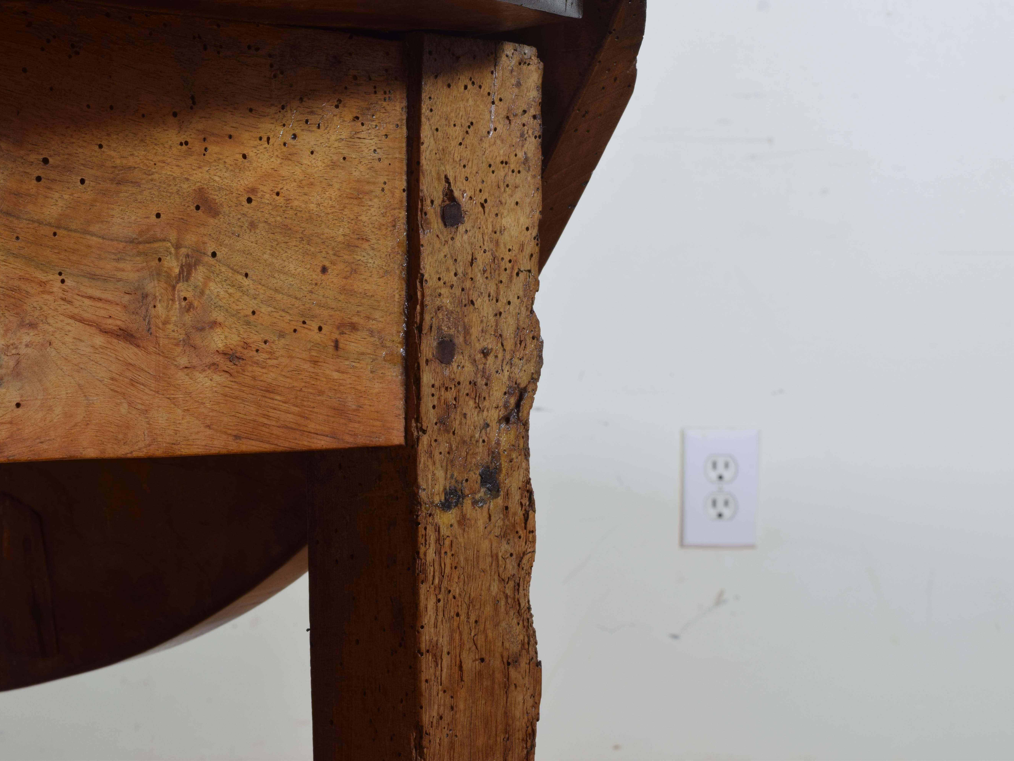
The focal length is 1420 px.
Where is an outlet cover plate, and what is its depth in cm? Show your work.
Pixel: (719, 491)
Opposite edges: (716, 545), (722, 429)
Span in the image = √((722 − 716)² + (545 − 429)²) = 116 px
Physical span ≈ 11.1 cm
Distance from the camera = focal length × physical span / span in the image = 1420 × 11.1 / 116 = 135.9 cm
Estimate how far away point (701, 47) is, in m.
1.35
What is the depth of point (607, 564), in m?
1.36
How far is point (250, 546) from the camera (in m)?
0.94
